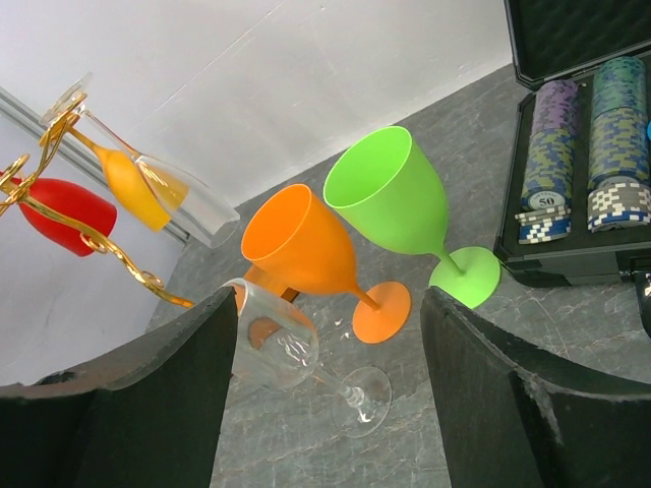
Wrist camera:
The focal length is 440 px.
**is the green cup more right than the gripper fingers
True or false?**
True

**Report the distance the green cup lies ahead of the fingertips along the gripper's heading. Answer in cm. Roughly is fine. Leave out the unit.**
14

